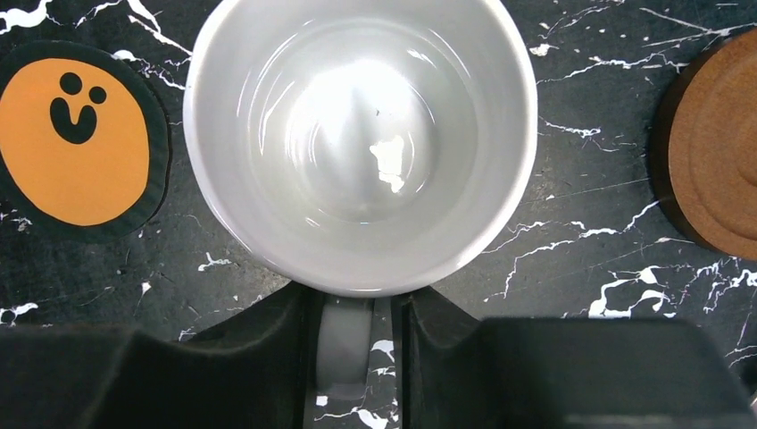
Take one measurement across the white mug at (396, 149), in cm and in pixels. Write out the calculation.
Physical size ≈ 8.4 cm
Opposite edges: (187, 149), (535, 149)
Size in pixels = 535 - 187 = 348 px
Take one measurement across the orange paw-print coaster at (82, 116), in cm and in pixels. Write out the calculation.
Physical size ≈ 8.8 cm
Opposite edges: (84, 46), (84, 240)
Size in pixels = 240 - 46 = 194 px
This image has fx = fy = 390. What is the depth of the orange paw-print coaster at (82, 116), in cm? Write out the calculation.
Depth = focal length × physical size / size in pixels = 390 × 8.8 / 194 = 17.7 cm
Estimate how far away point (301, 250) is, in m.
0.10
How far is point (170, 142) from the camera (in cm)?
17.8
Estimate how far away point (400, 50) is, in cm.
11.6
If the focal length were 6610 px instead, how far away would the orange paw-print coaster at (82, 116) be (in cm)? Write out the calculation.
Depth = focal length × physical size / size in pixels = 6610 × 8.8 / 194 = 299.8 cm
